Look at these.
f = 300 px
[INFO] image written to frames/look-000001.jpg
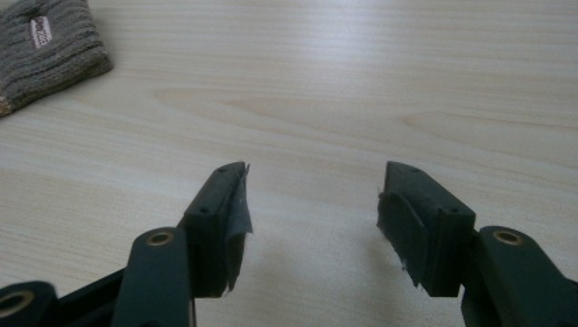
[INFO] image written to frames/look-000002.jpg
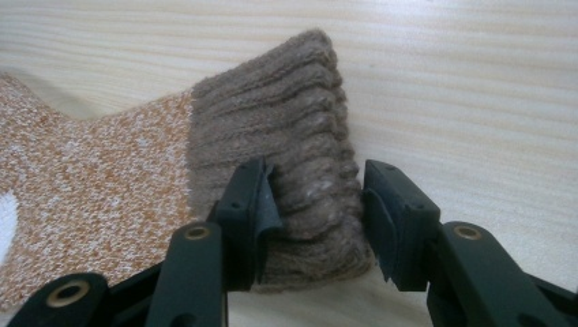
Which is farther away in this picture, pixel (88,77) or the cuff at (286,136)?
pixel (88,77)

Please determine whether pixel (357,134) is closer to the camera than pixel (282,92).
no

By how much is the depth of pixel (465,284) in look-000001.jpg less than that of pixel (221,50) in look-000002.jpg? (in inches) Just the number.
4.1

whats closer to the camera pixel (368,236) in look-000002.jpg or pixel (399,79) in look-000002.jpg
pixel (368,236) in look-000002.jpg

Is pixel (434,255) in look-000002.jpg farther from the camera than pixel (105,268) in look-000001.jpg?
no

